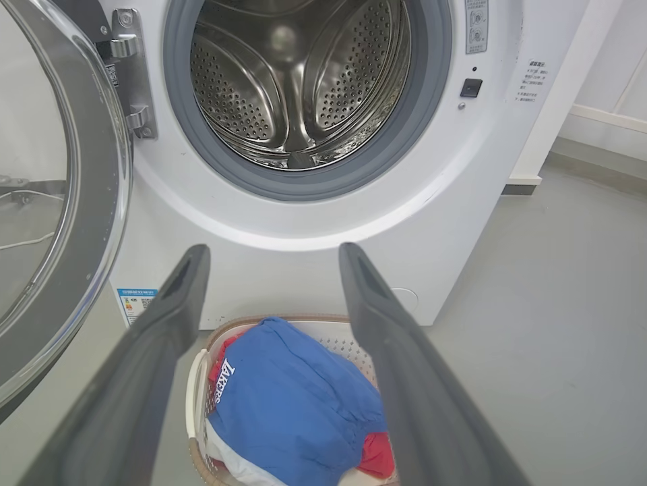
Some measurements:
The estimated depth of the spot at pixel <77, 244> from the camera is 282 mm.
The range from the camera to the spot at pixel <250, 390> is 451 mm.
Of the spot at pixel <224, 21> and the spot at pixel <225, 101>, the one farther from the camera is the spot at pixel <225, 101>.
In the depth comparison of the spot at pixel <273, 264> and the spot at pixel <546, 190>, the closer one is the spot at pixel <273, 264>.
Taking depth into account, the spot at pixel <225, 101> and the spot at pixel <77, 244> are 560 mm apart.
